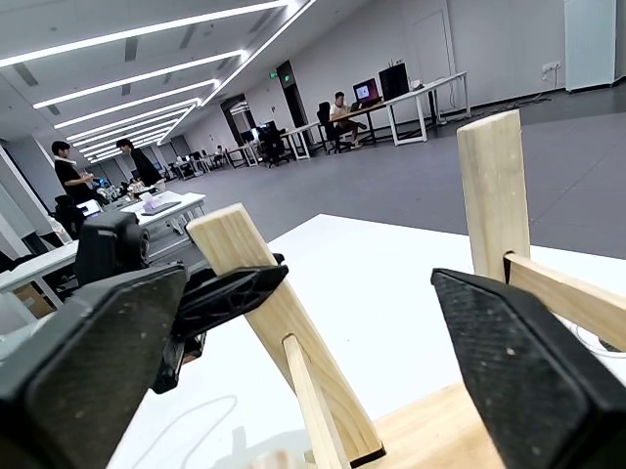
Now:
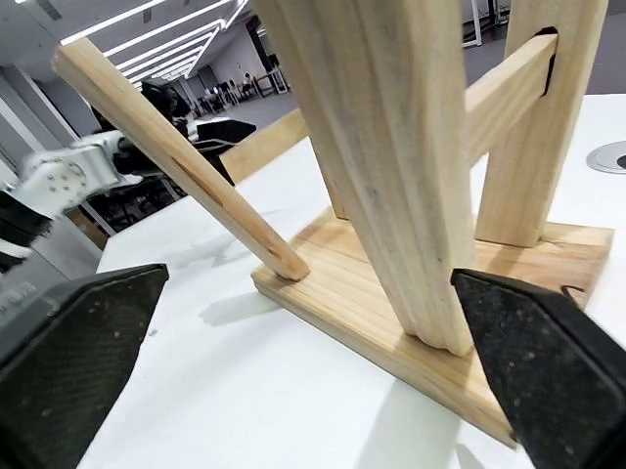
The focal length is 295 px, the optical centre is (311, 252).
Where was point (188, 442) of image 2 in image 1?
out of view
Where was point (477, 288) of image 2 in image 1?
on the gripper
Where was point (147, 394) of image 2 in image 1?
out of view
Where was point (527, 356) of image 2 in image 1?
on the gripper
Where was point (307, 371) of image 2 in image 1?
out of view
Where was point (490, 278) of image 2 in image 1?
on the gripper
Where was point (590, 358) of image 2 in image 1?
on the gripper
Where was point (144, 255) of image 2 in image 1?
hidden
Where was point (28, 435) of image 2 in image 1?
on the gripper
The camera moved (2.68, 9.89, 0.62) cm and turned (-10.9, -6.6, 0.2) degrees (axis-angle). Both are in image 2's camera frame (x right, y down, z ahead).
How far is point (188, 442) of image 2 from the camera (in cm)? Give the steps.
Same point in image 1: out of view, so can't triangulate
Depth by eye ≈ 19.7 cm
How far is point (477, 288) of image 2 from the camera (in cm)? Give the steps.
Same point in image 1: it moves with the camera, so can't triangulate
Depth by eye ≈ 8.2 cm
